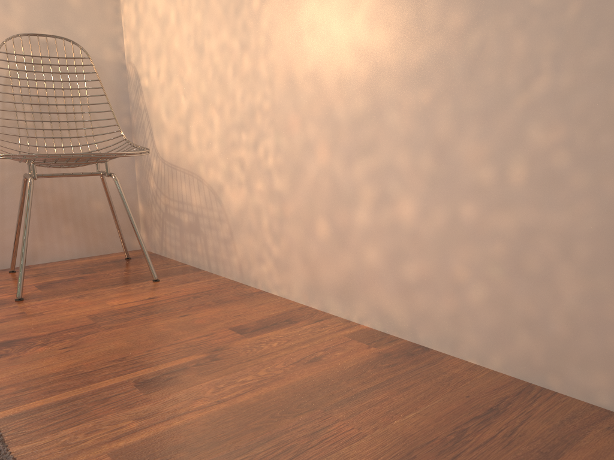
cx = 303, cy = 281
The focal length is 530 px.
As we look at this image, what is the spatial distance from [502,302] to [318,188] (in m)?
0.62

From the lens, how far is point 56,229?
88.9 inches

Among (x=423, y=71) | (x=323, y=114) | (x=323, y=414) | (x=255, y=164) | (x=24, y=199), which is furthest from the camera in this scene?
(x=24, y=199)

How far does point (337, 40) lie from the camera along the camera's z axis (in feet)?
4.46

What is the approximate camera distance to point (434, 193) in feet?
4.00

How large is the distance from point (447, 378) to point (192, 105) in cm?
139

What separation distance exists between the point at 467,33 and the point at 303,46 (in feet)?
1.71

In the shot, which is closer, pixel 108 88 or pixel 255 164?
pixel 255 164

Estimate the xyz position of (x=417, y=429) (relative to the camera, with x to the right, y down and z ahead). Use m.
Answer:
(0.20, 0.26, 0.94)

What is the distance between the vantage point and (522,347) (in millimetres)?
1118

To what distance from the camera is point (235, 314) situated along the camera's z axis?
1575mm

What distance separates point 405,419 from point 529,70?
0.70 m

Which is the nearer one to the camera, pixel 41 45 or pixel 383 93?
pixel 383 93

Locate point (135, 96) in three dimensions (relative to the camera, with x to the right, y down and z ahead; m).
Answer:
(-0.73, -0.80, 2.30)

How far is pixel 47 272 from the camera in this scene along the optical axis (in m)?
2.10

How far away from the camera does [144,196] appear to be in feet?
7.89

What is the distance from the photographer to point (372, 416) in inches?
38.9

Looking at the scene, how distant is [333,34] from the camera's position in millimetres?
1366

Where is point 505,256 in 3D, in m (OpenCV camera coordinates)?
(0.42, -0.05, 1.11)

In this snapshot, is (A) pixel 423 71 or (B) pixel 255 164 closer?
(A) pixel 423 71

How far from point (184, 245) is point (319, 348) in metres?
1.07

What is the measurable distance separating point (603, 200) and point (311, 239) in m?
0.81

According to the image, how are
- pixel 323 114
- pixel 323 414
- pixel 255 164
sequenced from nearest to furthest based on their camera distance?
1. pixel 323 414
2. pixel 323 114
3. pixel 255 164
